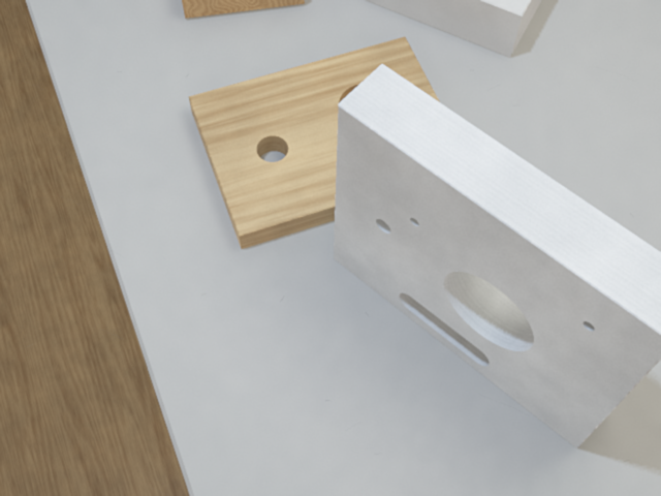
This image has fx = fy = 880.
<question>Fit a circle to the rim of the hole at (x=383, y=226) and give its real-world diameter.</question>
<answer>1 centimetre</answer>
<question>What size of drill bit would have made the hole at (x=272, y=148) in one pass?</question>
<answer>2 centimetres</answer>
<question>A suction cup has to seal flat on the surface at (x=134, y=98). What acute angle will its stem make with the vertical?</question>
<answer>0 degrees</answer>
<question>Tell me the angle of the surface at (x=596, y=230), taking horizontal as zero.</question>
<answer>0 degrees</answer>
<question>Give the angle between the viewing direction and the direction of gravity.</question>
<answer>28 degrees</answer>
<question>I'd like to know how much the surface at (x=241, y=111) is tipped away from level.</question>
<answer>0 degrees</answer>
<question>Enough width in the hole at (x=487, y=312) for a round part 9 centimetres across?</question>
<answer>No</answer>
